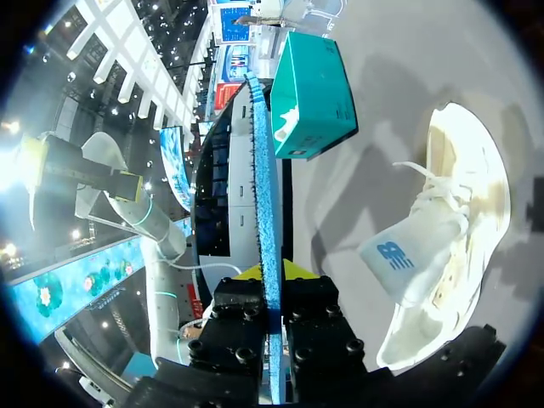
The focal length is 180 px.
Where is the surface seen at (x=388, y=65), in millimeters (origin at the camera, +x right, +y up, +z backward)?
(203, 236, -213)

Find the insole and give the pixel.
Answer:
(265, 195)

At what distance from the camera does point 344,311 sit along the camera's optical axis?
1.299 ft

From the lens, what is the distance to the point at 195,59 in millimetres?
5891

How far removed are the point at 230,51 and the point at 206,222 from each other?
7.420 meters

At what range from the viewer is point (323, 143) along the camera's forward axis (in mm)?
484

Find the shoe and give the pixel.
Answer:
(442, 255)

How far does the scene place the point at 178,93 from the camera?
6054 millimetres

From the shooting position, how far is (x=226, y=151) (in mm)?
2624

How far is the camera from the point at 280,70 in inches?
20.29

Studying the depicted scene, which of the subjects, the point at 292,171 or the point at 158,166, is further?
the point at 158,166

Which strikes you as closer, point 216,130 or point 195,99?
point 216,130

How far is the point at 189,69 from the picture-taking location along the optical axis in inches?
231.07

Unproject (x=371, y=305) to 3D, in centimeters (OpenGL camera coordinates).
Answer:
(20.4, -23.5, -29.3)

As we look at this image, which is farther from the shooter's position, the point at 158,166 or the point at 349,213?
the point at 158,166

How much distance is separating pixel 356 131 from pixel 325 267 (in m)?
0.429

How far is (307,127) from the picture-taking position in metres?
0.365

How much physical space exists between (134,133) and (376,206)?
7.099m

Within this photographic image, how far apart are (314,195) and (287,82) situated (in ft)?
1.473
